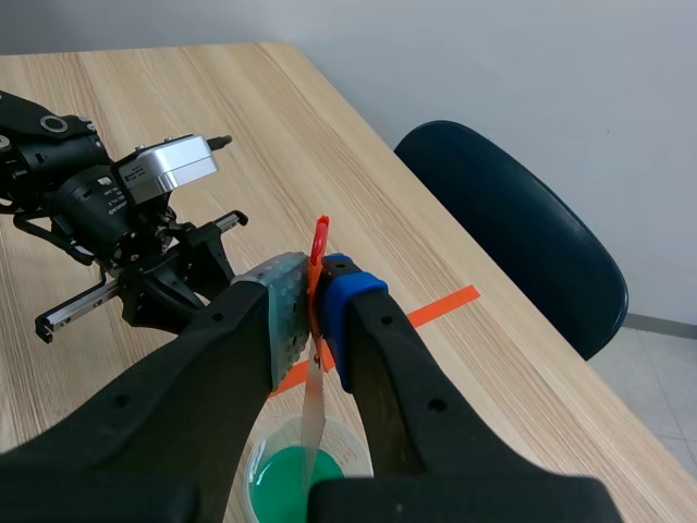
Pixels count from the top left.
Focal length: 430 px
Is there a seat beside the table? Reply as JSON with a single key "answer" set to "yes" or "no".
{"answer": "yes"}
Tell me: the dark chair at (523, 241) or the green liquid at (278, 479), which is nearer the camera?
the green liquid
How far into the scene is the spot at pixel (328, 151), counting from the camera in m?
The depth is 0.67 metres.
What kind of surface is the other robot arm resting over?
It is over a light wood-grain tabletop.
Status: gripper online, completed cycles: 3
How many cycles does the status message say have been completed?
3 cycles
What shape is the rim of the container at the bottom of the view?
Round
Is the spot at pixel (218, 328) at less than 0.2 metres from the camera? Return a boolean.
true
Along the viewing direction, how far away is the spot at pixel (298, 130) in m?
0.69 metres or so.
